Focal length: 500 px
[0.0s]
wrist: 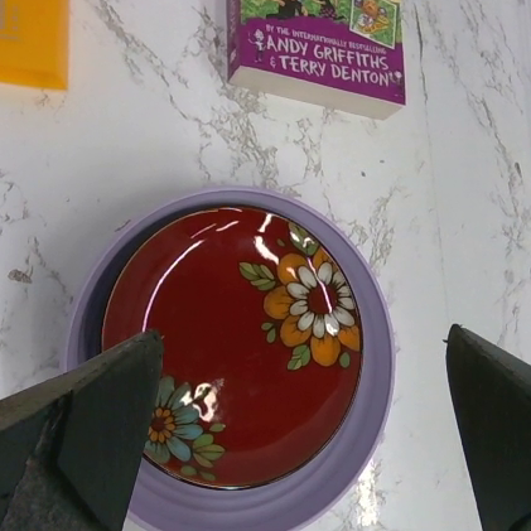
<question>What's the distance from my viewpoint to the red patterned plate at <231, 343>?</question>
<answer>28.7 centimeters</answer>
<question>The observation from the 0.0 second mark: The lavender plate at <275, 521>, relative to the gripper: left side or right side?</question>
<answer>left</answer>
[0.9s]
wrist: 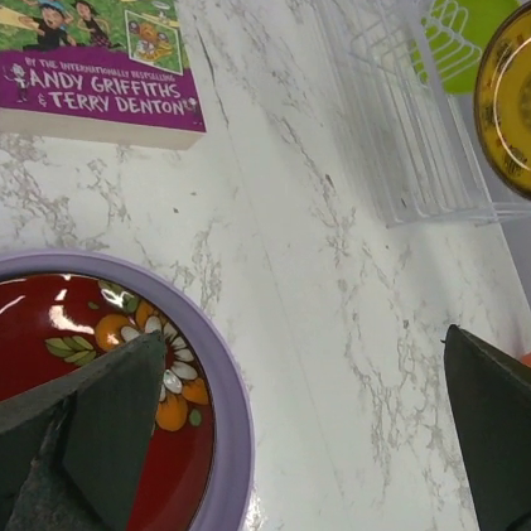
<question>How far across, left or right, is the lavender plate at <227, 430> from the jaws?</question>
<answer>left: 4.6 centimeters</answer>
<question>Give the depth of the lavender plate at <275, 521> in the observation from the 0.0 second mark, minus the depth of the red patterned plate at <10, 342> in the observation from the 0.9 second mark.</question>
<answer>4.3 centimeters</answer>
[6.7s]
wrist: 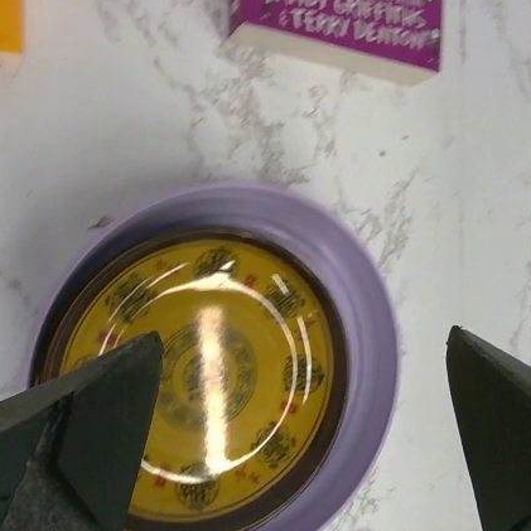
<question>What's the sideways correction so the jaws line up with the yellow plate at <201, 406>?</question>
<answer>left: 5.1 centimeters</answer>
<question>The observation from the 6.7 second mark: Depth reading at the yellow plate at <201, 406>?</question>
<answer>24.7 centimeters</answer>
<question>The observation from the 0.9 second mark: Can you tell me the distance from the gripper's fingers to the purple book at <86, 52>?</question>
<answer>25.0 centimeters</answer>
